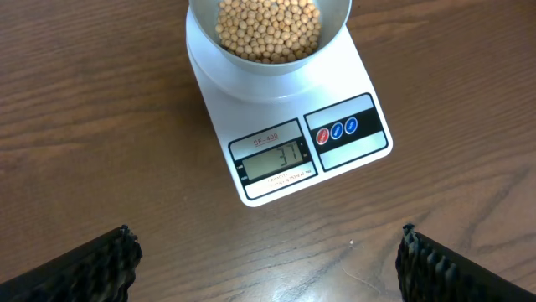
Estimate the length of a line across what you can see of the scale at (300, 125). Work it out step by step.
Real size ≈ 15.3 cm
Edge pixels: (209, 113), (359, 58)
Size in the image = √((359 − 209)² + (113 − 58)²) = 160 px
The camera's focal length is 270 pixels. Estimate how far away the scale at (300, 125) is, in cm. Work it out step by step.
Distance from the camera = focal length × real size ÷ size in the image = 270 × 15.3 ÷ 160 = 25.8 cm
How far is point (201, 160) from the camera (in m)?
0.260
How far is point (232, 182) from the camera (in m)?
0.260
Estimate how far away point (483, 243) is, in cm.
26.9
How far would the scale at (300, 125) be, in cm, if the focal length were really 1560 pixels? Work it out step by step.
Distance from the camera = focal length × real size ÷ size in the image = 1560 × 15.3 ÷ 160 = 149.2 cm
